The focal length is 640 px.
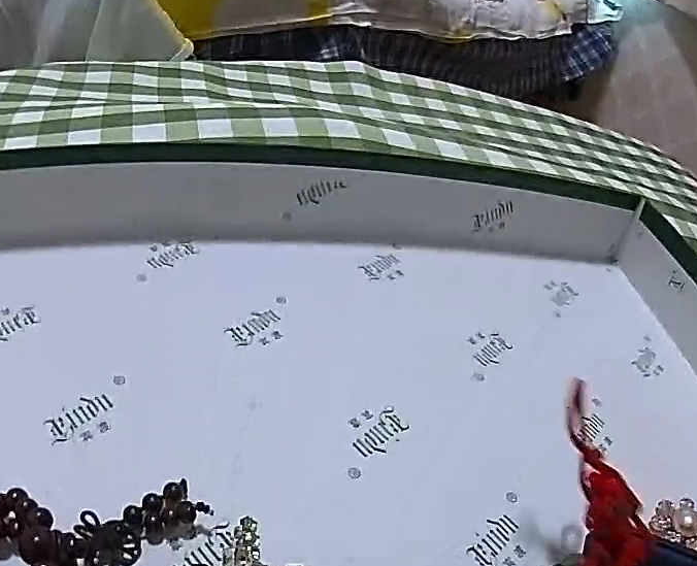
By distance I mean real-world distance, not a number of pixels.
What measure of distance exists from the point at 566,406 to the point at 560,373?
1.5 centimetres

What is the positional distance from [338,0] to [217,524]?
52.6cm

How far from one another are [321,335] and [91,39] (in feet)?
1.060

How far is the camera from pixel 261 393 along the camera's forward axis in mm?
165

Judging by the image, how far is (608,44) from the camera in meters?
1.369

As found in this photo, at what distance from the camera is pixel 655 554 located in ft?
0.423

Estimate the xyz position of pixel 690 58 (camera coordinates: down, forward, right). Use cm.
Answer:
(-61.3, 138.3, 87.1)

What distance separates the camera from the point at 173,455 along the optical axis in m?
0.143

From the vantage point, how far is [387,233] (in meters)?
0.237

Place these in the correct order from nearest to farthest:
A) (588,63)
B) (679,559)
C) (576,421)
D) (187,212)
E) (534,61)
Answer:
(679,559)
(576,421)
(187,212)
(534,61)
(588,63)

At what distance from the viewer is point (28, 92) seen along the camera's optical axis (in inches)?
12.18

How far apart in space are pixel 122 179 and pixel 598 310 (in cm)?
18.4

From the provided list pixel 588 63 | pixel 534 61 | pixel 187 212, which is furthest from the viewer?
pixel 588 63

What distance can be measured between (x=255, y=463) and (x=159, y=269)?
7.8 cm

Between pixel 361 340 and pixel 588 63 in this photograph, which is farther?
pixel 588 63

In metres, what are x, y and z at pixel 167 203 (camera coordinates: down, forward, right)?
(-0.028, 0.204, -0.058)

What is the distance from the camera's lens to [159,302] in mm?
184

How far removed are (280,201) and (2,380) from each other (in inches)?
4.33

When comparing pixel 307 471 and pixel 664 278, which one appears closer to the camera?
pixel 307 471

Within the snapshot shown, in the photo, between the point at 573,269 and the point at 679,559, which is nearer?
the point at 679,559

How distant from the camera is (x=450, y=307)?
21.7 centimetres

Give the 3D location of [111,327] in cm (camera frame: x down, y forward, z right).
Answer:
(1.1, 17.1, -6.6)

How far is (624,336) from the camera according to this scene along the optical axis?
23.5cm
